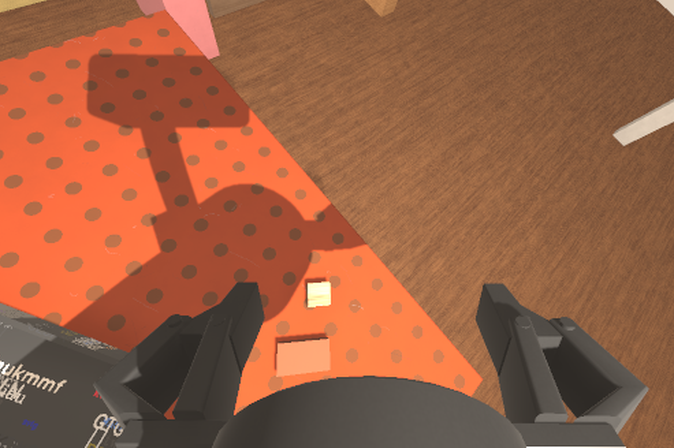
Give me the depth of the cube at <317, 294>. Give it in centimetres. -> 37.1
My fingers vs the cube at <317, 294>: how far apart, left to right in centimetres? -> left 6.6
How far sideways, vertically and forward or back is the block at <302, 357> from the tool tip in centimetres? -> left 7.9, then down 22.2, then forward 13.4
With respect to the TCP, which is closer, pixel <88, 368> or pixel <323, 301>? -> pixel <323, 301>
Left or right of the gripper: pixel <283, 325>? -> left
